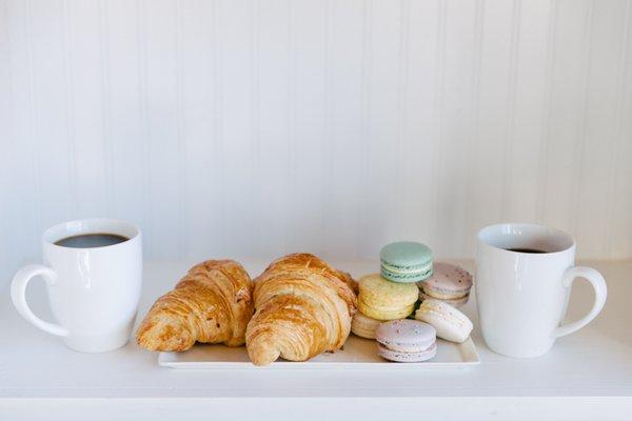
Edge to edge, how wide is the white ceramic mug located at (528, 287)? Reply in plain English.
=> It measures about 0.109 m.
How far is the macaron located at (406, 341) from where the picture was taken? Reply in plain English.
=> Somewhere near 1.110 m.
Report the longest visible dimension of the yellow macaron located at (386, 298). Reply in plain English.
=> I make the yellow macaron located at (386, 298) about 0.047 m.
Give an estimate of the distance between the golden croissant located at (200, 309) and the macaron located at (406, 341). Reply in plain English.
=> Estimated: 0.170 m.
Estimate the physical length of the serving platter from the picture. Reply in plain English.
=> Probably 0.264 m.
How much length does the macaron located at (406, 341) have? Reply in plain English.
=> I'd guess 0.049 m.
